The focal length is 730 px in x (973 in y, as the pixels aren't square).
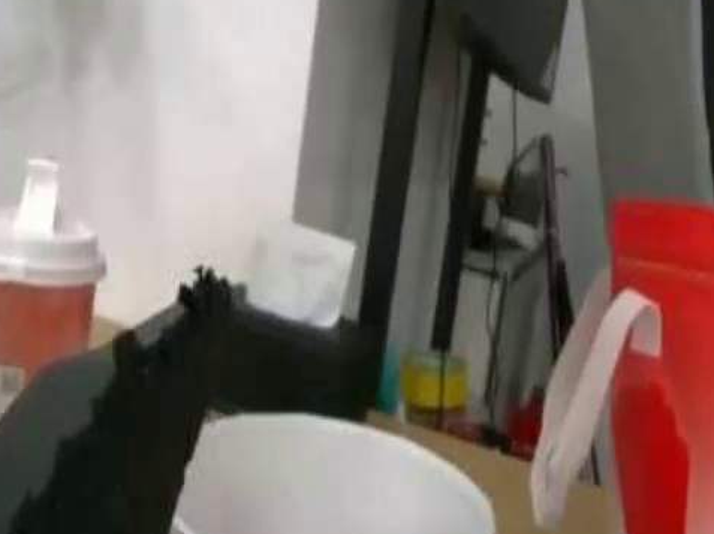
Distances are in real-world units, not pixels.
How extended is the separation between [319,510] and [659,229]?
13.88 inches

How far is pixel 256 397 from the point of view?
0.869 meters

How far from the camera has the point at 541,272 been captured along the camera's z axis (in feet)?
9.385

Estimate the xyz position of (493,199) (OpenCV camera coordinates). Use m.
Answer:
(0.478, -0.176, 2.495)

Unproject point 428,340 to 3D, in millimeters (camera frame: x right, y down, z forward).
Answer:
(163, 123, 1606)

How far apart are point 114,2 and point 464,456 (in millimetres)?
694

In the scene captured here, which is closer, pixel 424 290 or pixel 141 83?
pixel 141 83

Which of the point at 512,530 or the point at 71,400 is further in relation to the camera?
the point at 512,530

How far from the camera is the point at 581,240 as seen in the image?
2.955 m

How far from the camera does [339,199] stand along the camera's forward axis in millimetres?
1141

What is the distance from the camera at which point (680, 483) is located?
0.318m

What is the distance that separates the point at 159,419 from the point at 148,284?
1.035 metres

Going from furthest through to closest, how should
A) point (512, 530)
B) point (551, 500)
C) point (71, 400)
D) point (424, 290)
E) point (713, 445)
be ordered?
point (424, 290), point (512, 530), point (551, 500), point (713, 445), point (71, 400)

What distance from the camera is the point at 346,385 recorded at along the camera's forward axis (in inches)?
33.35

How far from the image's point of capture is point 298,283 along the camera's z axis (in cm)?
91.8

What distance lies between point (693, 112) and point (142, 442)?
1.803 meters

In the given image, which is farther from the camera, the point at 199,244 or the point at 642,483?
the point at 199,244

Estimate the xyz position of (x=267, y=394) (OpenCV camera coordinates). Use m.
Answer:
(-0.101, 0.112, 0.866)

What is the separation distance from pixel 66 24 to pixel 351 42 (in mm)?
411

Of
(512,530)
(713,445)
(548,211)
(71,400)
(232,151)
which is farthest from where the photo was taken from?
(548,211)

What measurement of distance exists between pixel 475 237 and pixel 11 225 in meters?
1.730

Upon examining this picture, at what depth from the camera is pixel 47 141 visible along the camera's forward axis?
115.9cm

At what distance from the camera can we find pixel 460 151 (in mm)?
1557
